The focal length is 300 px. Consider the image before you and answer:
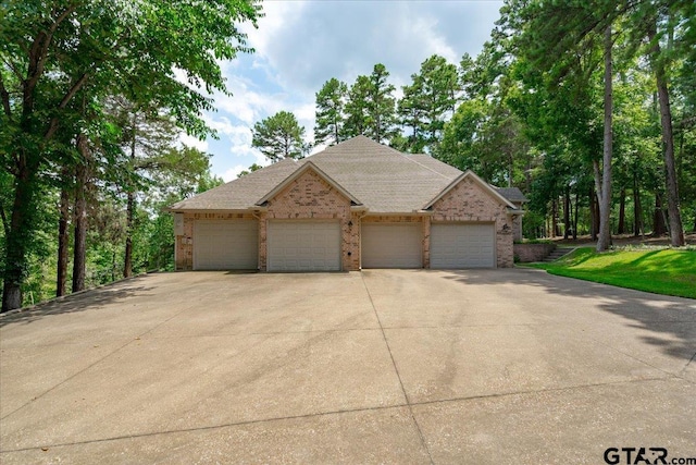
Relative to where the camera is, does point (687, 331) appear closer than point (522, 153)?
Yes

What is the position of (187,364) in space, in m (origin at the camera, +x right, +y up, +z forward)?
(-2.03, -1.66, 3.77)

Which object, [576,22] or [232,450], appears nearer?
[232,450]

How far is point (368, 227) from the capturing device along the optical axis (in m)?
14.3

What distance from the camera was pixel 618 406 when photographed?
2.73 m

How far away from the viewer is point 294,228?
12711 mm

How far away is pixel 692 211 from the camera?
29.8 m

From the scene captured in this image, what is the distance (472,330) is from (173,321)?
5.37 m

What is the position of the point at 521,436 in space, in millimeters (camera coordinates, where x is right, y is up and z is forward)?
(1370, -1606, 2359)

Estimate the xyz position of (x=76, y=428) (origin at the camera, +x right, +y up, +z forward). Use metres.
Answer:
(-2.37, -1.71, 2.61)

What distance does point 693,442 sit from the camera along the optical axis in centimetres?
226

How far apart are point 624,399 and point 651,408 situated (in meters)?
0.19

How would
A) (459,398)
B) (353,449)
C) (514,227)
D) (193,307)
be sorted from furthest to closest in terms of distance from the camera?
(514,227)
(193,307)
(459,398)
(353,449)

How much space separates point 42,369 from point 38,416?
133 centimetres

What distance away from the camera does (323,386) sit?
3176mm

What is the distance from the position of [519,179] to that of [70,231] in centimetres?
3727

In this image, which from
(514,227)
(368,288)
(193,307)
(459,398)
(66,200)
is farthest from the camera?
(514,227)

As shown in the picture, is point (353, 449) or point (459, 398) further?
point (459, 398)

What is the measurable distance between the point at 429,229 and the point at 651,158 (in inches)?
639

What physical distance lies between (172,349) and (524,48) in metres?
18.4

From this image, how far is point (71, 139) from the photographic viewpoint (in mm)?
9164

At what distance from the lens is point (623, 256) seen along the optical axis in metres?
13.6

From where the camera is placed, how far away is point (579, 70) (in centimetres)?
1512
